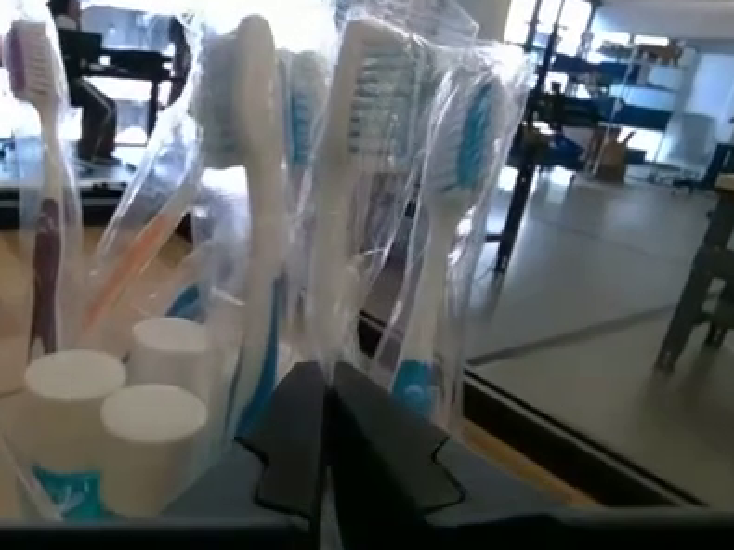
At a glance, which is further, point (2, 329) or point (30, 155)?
point (2, 329)

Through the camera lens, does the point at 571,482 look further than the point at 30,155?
Yes

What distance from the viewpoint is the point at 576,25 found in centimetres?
518.6

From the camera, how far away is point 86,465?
0.121 meters

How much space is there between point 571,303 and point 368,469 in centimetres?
336.2

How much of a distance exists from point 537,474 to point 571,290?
334.7 centimetres

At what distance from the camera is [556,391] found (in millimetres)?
2262

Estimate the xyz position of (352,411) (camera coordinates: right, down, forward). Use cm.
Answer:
(-0.2, 1.9, 8.4)

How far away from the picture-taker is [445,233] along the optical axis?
5.00 inches

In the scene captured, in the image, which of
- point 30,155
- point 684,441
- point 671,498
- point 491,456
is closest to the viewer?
point 30,155

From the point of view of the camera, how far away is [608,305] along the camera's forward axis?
3352 mm

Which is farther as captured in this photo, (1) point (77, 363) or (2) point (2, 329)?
(2) point (2, 329)

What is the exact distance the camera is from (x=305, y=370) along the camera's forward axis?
9.8cm

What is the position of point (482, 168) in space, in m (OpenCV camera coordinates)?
(0.022, -0.021, 0.125)

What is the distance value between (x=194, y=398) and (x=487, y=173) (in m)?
0.078

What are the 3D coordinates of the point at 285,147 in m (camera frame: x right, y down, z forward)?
(-0.016, -0.024, 0.113)

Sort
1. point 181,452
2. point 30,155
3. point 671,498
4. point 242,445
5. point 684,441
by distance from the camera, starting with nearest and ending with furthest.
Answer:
point 242,445 → point 181,452 → point 30,155 → point 671,498 → point 684,441

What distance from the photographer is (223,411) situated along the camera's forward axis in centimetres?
11.7

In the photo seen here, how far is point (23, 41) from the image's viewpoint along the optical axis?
191mm

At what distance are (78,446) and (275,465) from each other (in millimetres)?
77

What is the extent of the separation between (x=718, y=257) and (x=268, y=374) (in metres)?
2.919

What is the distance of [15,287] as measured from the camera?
15.03 inches

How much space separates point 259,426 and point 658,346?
3142 millimetres
